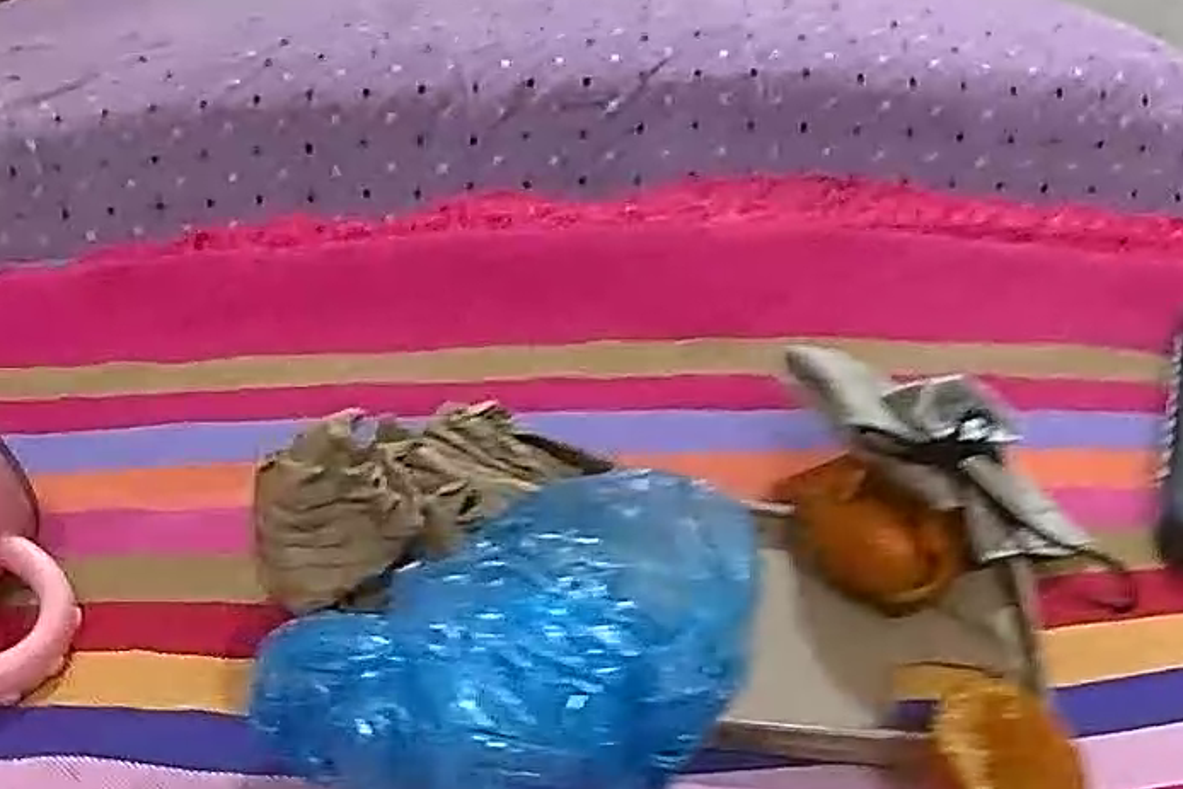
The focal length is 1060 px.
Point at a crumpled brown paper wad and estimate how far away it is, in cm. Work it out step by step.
Location: (365, 498)
Opposite edges: (256, 562), (510, 416)
Size in pixels = √((510 - 256)² + (562 - 416)²) = 293 px
Real size ≈ 6.7 cm
Distance = focal length · real size / size in pixels = 1060 · 6.7 / 293 = 24.2 cm
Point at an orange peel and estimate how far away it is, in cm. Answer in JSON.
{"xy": [877, 532], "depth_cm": 22.7}
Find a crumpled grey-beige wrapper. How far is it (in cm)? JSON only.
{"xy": [928, 438], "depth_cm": 20.9}
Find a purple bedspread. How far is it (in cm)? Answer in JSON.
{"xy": [425, 72], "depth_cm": 89.0}
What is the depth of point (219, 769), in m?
0.217
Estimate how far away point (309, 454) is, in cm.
22.9
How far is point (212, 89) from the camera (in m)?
0.902
